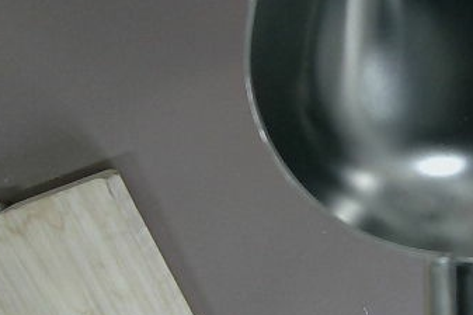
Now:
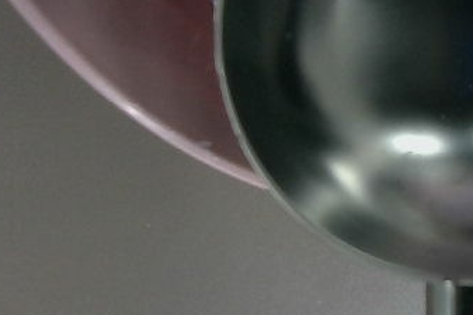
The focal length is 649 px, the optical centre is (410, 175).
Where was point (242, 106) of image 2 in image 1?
moved
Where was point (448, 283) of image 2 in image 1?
moved
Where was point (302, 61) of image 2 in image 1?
moved
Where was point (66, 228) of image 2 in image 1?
out of view
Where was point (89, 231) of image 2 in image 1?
out of view
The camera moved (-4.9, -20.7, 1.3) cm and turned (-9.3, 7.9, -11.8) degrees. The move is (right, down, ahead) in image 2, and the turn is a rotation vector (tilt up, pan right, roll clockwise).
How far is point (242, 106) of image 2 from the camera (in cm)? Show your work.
Match in image 1: it moved, so can't triangulate
Depth ≈ 12.3 cm
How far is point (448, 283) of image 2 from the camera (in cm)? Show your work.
Match in image 1: it moved, so can't triangulate
Depth ≈ 11.3 cm
